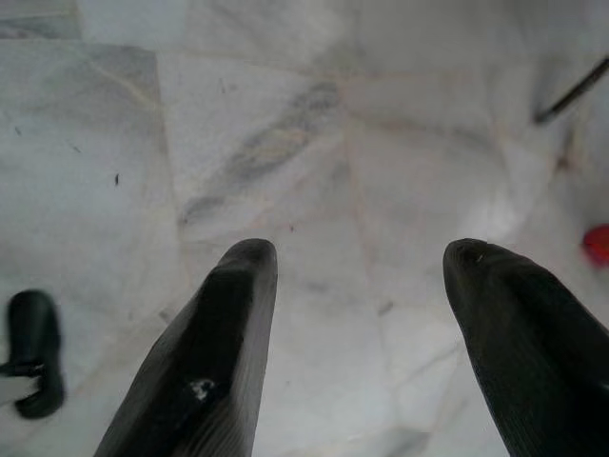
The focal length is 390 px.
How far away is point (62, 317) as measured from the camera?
0.617 m

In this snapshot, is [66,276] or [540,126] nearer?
[66,276]

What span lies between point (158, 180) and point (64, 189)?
0.503 feet

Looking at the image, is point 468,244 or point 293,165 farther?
point 293,165

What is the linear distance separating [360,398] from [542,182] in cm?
62.6

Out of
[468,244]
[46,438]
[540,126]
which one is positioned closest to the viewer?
[468,244]

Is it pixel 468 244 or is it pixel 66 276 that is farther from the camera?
pixel 66 276

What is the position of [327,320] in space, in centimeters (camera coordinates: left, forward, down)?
(-4.0, 69.9, 17.0)

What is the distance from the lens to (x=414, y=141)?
80.3cm

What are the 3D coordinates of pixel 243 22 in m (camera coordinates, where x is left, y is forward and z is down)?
(0.119, 0.724, -0.387)

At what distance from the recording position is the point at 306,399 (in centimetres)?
67.9

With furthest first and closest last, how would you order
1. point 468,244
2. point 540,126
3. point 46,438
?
point 540,126 > point 46,438 > point 468,244

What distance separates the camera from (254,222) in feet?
2.255

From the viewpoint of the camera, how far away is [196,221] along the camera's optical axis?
668 mm

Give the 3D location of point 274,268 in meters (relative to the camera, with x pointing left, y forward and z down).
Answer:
(0.008, 0.097, 0.010)

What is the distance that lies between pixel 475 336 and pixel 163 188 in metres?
0.653

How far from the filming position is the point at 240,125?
0.701 meters

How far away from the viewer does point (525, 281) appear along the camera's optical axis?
70 millimetres

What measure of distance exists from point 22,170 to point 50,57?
0.203 m

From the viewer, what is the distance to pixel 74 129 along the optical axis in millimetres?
652

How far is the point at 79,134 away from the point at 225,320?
0.721 m

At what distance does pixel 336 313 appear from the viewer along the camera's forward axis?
27.72 inches

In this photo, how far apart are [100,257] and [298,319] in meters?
0.351
